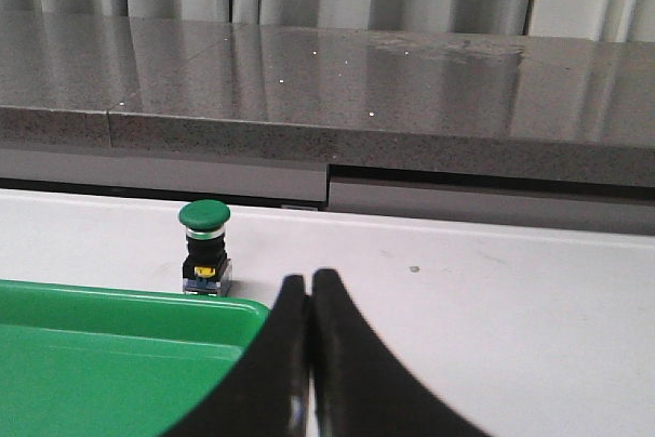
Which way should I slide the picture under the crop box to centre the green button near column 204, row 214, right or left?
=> Right
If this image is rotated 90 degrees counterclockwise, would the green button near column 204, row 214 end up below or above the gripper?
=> Below
